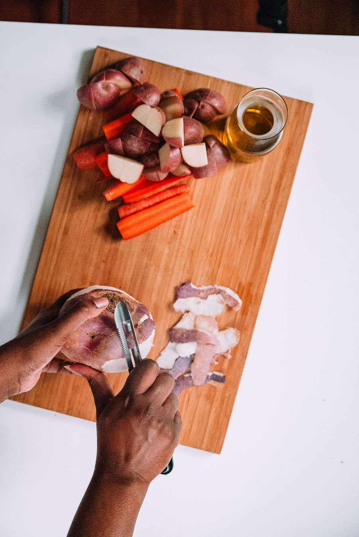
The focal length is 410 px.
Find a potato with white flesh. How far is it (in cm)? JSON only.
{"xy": [124, 168], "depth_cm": 49.6}
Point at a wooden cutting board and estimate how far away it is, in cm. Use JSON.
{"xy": [168, 253], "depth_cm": 53.5}
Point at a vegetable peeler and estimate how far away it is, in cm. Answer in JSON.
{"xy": [134, 351], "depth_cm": 43.2}
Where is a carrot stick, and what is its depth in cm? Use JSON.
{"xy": [154, 216], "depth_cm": 51.8}
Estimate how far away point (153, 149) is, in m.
0.506
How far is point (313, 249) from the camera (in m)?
0.567
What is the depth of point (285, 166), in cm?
53.7
